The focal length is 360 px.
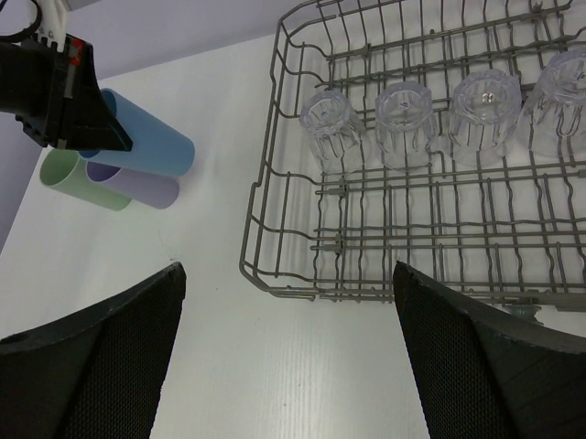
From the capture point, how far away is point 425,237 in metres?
0.433

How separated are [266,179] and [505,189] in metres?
0.293

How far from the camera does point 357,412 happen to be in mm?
394

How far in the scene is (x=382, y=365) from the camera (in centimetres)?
40.2

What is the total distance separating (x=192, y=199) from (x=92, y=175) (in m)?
0.152

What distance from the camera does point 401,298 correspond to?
0.137m

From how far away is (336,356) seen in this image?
0.424 m

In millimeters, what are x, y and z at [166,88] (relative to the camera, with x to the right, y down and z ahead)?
(-259, -275, 738)

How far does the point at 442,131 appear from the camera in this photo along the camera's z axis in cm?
48.1

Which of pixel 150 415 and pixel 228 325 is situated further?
pixel 228 325

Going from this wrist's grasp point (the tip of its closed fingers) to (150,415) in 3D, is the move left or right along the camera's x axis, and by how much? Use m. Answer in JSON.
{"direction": "left", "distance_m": 0.043}

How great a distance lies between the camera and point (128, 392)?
3.88 inches

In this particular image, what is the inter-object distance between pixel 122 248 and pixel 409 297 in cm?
59.1

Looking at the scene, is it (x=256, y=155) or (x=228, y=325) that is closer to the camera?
(x=228, y=325)

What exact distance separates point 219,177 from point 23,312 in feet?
1.452

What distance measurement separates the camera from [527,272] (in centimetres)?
38.3

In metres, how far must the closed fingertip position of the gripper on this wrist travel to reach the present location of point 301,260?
0.339

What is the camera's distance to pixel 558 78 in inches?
13.96

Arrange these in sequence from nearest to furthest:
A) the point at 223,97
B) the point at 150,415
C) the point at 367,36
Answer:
the point at 150,415 < the point at 367,36 < the point at 223,97

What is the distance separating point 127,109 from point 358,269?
0.331 m

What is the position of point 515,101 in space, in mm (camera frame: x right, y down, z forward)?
(231, -122, 364)

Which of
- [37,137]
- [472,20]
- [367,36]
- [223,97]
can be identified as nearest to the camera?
[37,137]

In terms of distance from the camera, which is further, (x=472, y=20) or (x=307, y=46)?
(x=307, y=46)

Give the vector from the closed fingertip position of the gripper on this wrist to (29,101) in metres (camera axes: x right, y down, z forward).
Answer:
(-0.219, -0.122, 0.150)

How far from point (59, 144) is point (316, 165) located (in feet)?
1.073

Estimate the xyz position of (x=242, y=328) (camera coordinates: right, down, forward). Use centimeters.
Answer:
(-6.6, 14.5, 48.0)

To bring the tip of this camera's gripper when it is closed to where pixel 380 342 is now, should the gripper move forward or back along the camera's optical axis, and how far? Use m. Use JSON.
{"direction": "forward", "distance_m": 0.262}
